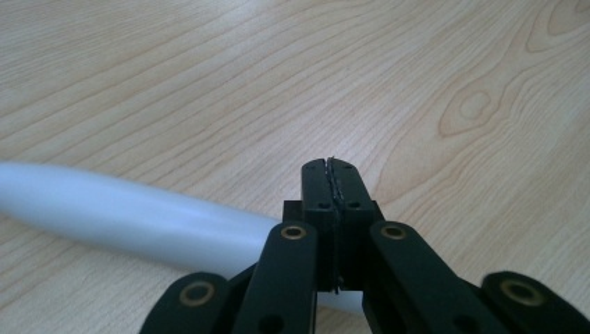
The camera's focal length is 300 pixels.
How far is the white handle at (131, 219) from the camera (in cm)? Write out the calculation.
Real span: about 2.3 cm
Endpoints: (124, 249), (140, 186)
Apparent span = sqrt((140 - 124)^2 + (249 - 186)^2) = 65 px
Distance from the camera = focal length * real span / apparent span = 300 * 2.3 / 65 = 10.6 cm
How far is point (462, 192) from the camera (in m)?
0.14
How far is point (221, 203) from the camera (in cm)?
12.6
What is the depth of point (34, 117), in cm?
13.2
